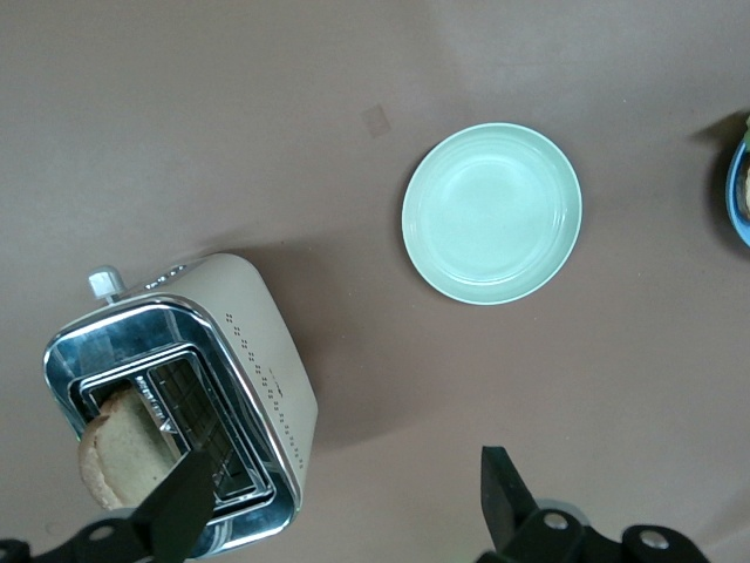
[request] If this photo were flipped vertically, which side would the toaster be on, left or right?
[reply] Left
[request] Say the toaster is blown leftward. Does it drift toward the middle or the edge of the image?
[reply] The edge
